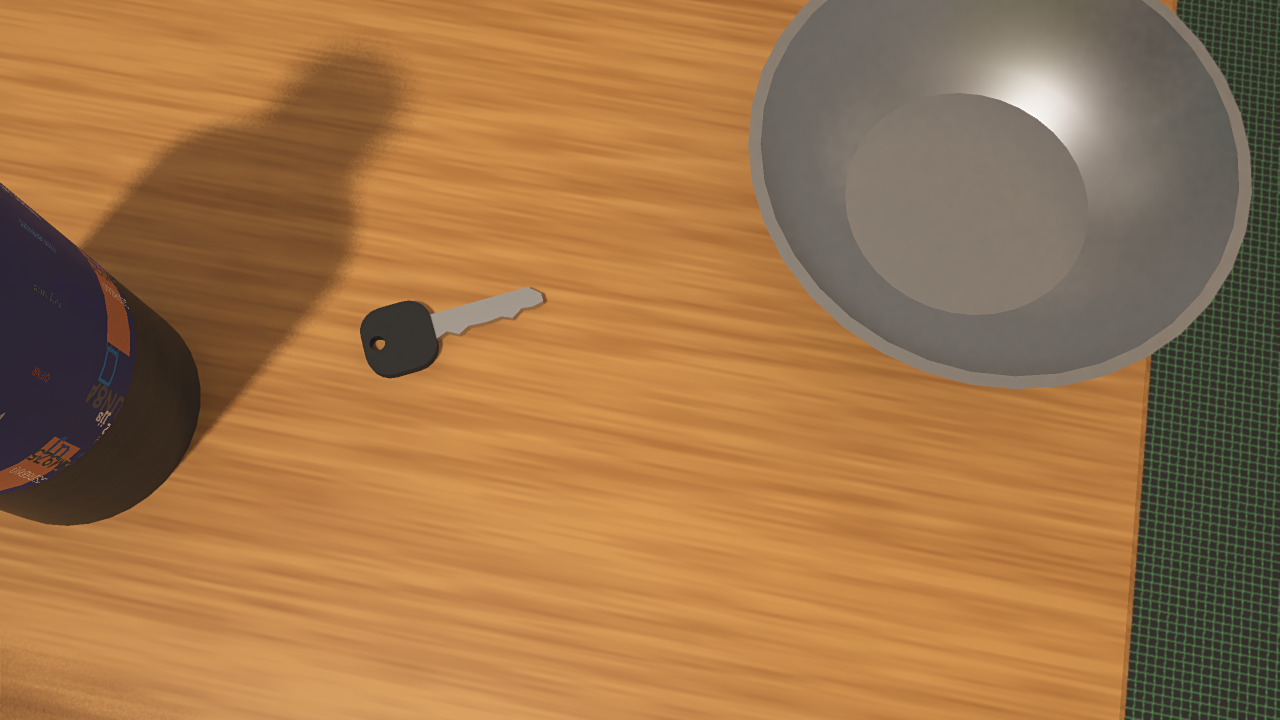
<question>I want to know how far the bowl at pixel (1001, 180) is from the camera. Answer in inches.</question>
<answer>12.3</answer>
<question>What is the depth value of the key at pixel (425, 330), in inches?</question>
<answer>11.9</answer>
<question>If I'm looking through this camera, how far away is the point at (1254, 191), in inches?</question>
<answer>48.9</answer>
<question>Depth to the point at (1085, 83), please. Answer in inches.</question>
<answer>12.2</answer>
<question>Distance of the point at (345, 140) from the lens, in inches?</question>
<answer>12.7</answer>
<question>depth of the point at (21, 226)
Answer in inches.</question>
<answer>8.6</answer>
